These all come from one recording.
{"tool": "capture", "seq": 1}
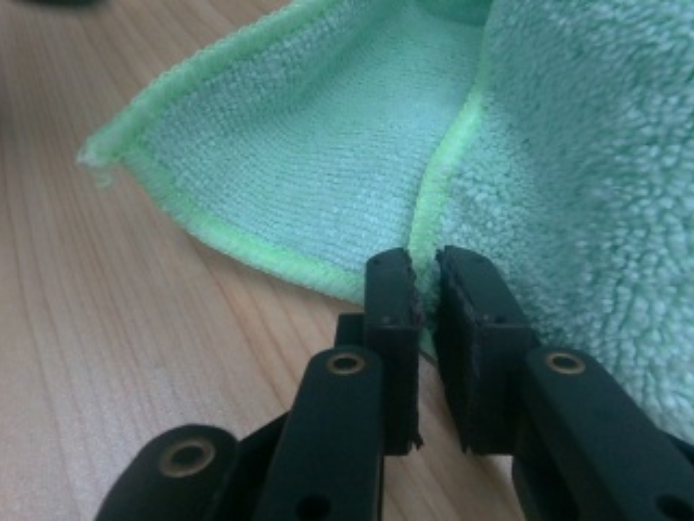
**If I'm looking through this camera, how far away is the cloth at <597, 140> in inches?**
2.9 in

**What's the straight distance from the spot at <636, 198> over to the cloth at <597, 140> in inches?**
0.5 in

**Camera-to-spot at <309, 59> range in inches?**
4.3 in

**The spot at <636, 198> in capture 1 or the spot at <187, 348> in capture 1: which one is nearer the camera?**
the spot at <636, 198> in capture 1

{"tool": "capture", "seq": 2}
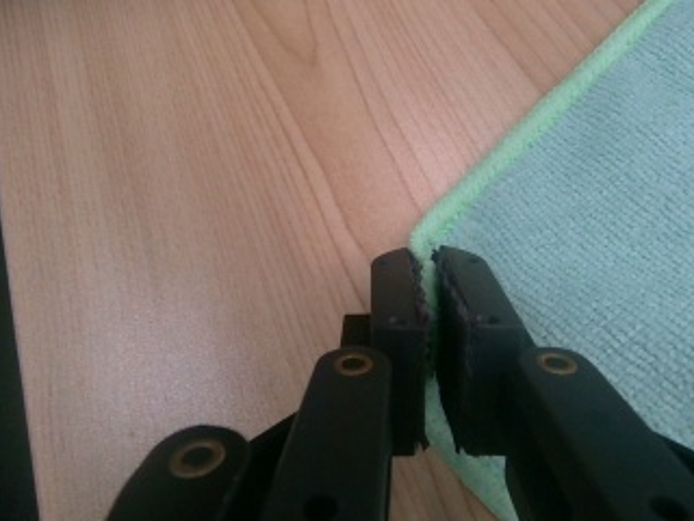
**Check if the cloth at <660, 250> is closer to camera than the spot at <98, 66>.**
yes

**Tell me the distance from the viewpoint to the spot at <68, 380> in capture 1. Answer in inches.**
4.9 in

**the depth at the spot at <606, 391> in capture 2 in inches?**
2.4 in

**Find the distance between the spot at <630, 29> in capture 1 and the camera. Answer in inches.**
2.6 in

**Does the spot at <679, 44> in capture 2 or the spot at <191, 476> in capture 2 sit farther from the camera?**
the spot at <679, 44> in capture 2

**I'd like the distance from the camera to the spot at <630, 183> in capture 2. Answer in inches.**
3.9 in

